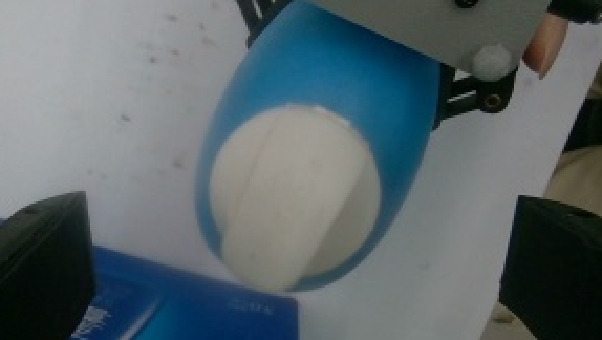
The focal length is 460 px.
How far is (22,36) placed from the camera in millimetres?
312

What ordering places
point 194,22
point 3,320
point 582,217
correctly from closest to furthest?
point 3,320 < point 582,217 < point 194,22

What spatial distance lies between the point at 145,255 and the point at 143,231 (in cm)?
1.9

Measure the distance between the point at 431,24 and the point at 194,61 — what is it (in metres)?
0.247

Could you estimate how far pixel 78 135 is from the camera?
1.068 feet

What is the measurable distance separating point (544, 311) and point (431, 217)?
26.3cm

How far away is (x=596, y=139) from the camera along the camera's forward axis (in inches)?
21.02

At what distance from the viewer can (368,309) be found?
0.358 m

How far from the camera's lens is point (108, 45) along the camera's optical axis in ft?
1.035

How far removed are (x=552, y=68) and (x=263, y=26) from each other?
255 millimetres

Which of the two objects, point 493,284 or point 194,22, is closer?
point 194,22

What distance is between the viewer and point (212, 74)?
1.058 feet

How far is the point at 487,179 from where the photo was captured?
1.130 feet

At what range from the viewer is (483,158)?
341 mm

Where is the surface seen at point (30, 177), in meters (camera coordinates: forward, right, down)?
(0.330, -0.209, 0.005)

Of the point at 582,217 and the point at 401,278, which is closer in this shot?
the point at 582,217

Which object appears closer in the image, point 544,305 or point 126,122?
point 544,305

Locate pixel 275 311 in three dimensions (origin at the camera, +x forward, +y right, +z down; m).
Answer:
(0.324, -0.019, 0.102)

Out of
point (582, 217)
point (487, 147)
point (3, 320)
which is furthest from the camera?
point (487, 147)

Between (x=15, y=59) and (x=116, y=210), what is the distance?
0.133 m

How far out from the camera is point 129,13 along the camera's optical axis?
1.025 ft

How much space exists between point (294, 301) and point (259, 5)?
0.807 feet

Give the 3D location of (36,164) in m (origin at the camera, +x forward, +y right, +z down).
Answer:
(0.328, -0.202, -0.004)
